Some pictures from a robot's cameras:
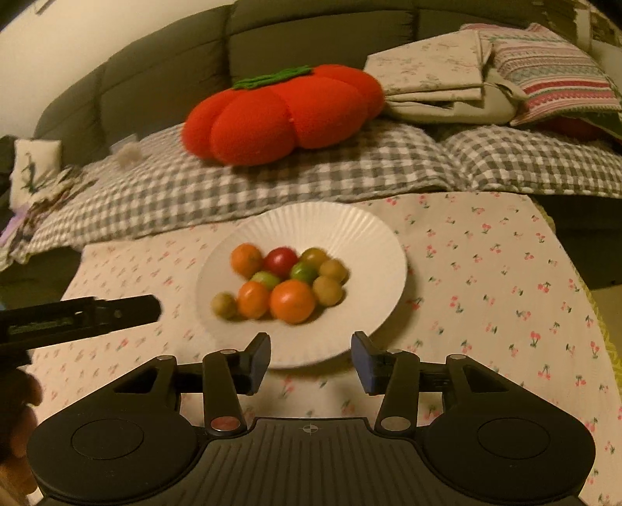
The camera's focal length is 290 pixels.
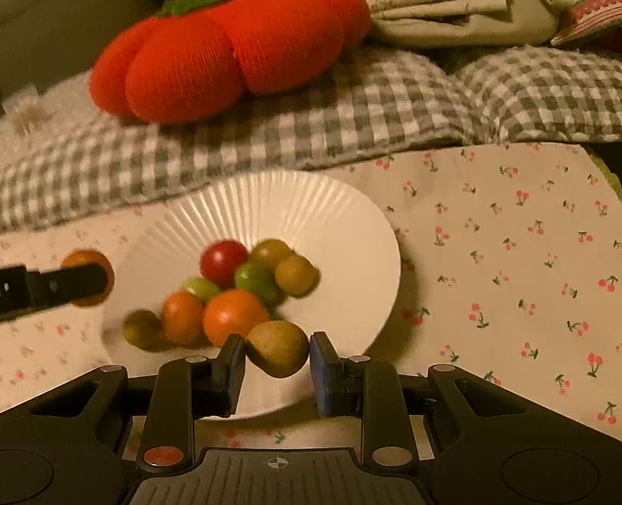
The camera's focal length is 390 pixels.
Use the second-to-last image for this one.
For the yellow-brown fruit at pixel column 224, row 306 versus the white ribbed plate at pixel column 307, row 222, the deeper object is the white ribbed plate.
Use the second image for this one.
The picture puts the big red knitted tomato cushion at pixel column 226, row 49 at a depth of 33.5 centimeters.
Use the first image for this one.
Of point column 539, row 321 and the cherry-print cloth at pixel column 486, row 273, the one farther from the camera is the cherry-print cloth at pixel column 486, row 273.
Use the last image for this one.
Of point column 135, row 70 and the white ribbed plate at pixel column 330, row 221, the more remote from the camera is point column 135, row 70.
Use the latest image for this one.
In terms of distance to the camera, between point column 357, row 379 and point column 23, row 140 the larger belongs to point column 23, row 140.
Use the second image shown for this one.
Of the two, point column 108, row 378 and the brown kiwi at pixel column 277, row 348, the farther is the brown kiwi at pixel column 277, row 348.
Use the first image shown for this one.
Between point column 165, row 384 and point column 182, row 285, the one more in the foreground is point column 165, row 384.
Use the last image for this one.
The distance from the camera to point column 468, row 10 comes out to 40.2 centimeters.
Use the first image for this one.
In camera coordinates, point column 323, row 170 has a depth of 40.4 centimeters.
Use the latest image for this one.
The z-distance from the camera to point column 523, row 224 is 28.4 centimeters.
